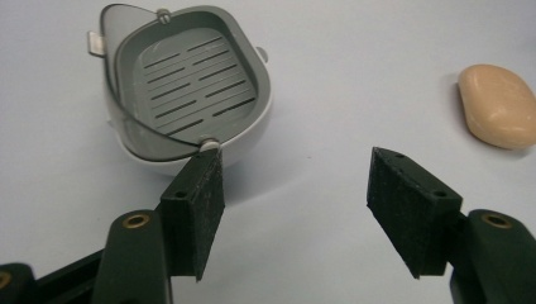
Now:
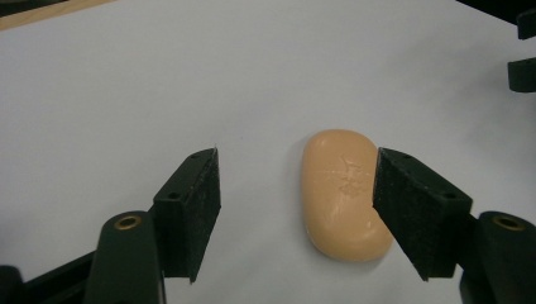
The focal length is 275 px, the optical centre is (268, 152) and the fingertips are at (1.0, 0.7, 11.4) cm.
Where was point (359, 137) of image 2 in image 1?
[509, 72]
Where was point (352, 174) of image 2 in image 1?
[511, 88]
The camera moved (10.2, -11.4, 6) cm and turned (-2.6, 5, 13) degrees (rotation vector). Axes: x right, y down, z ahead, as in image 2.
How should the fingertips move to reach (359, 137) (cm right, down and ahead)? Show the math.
Match in image 1: (509, 72)
Lens distortion: small
With the camera's turn undone = (509, 72) rotated by (2.6, -5, -13) degrees = (450, 17)
Parallax in y = 17 - 137 = -120 px
Pixels from centre = 17 - 152 = -135 px
Depth = (focal length * move down - pixels from centre * move ahead) / parallax = (275 * (-11.4) - (-135) * 6) / (-120) = (-3135 - (-810)) / (-120) = -2325 / (-120) = 19.4 cm
Right of the camera = (x - centre x) * depth / focal length = (359 - 268) * 19.4 / 275 = 6.4 cm
Down from the camera = (y - centre y) * depth / focal length = (137 - 152) * 19.4 / 275 = -1.1 cm
From the fingertips = (right, down, depth) - fingertips = (6.4, -1.1, 19.4) - (1.0, 0.7, 11.4) = (5.4, -1.8, 8.0) cm
Is that point where the fingertips would close? no
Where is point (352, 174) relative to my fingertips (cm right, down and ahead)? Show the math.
Match in image 1: (511, 88)
Lens distortion: small
With the camera's turn undone = (511, 88) rotated by (2.6, -5, -13) degrees = (454, 32)
Parallax in y = 32 - 174 = -142 px
Pixels from centre = 32 - 152 = -120 px
Depth = (focal length * move down - pixels from centre * move ahead) / parallax = (275 * (-11.4) - (-120) * 6) / (-142) = (-3135 - (-720)) / (-142) = -2415 / (-142) = 17.0 cm
Right of the camera = (x - centre x) * depth / focal length = (352 - 268) * 17.0 / 275 = 5.2 cm
Down from the camera = (y - centre y) * depth / focal length = (174 - 152) * 17.0 / 275 = 1.4 cm
From the fingertips = (right, down, depth) - fingertips = (5.2, 1.4, 17.0) - (1.0, 0.7, 11.4) = (4.2, 0.7, 5.6) cm
Is that point where the fingertips would close? no
